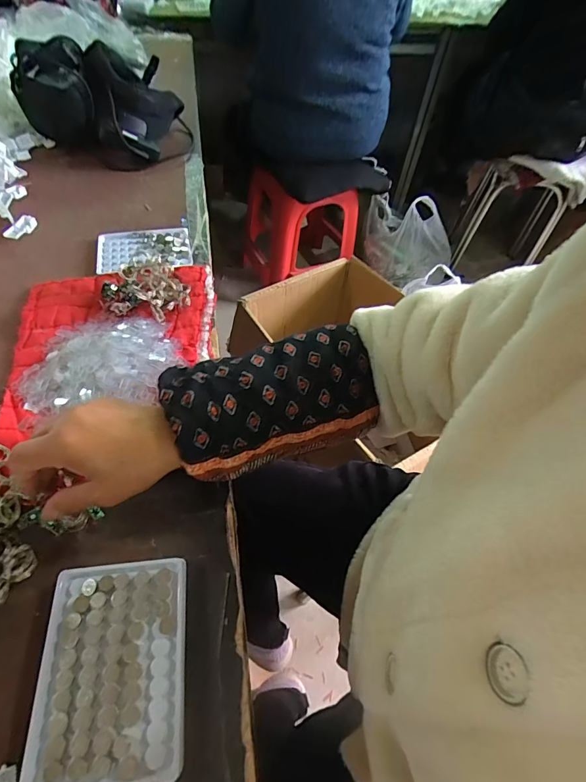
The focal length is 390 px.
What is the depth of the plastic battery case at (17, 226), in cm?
58.3
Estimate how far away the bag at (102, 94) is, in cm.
74.1
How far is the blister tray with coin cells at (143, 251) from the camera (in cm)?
56.8
